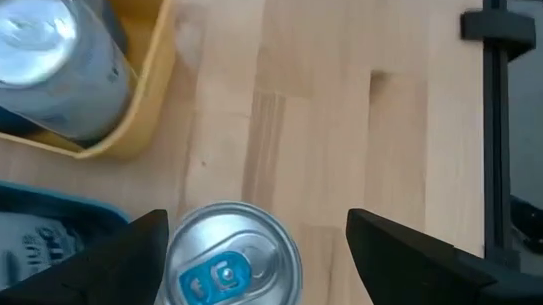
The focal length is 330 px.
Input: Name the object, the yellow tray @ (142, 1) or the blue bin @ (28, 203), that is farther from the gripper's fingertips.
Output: the yellow tray
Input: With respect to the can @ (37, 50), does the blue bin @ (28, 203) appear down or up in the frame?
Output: down
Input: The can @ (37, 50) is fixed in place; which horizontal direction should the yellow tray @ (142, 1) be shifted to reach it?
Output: left
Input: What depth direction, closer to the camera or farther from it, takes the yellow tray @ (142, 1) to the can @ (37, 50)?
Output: closer
